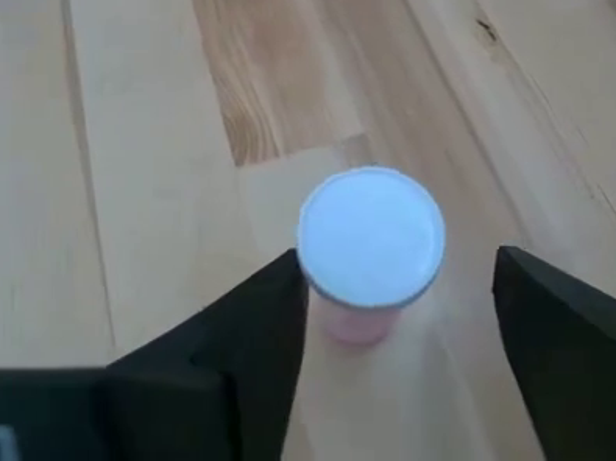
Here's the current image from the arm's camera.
The estimated depth of the white cap at (371, 229) from the camera is 0.094 m.
The width of the white cap at (371, 229) is 0.027 m.
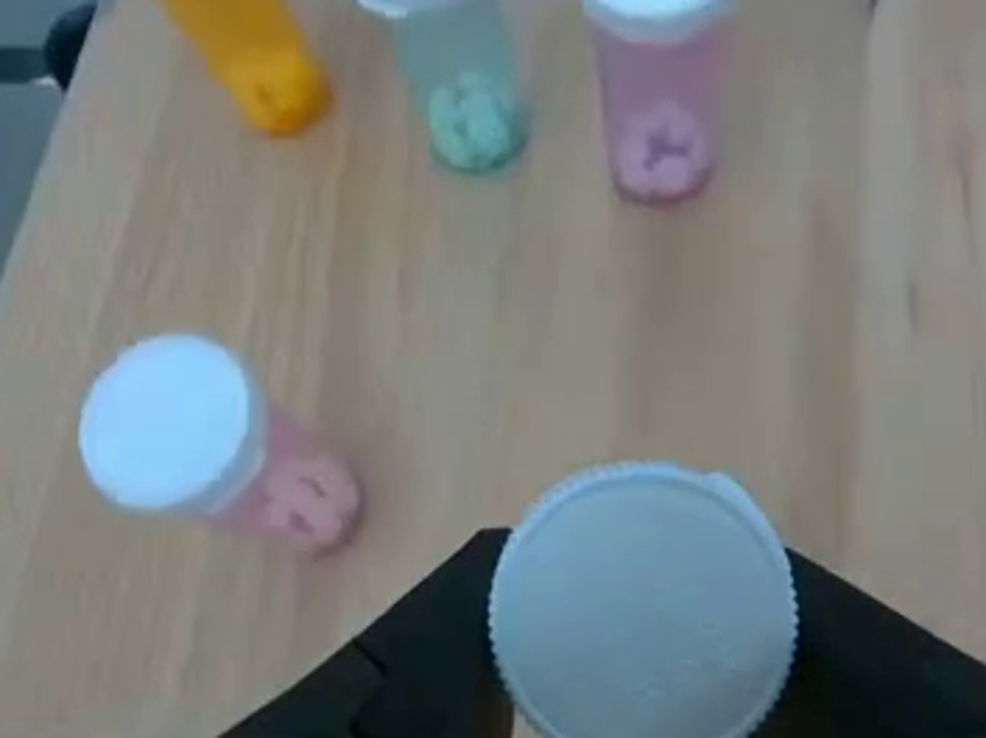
The estimated depth of the pink bottle at (194, 448) from the camera is 0.129 m.
The width of the pink bottle at (194, 448) is 0.023 m.
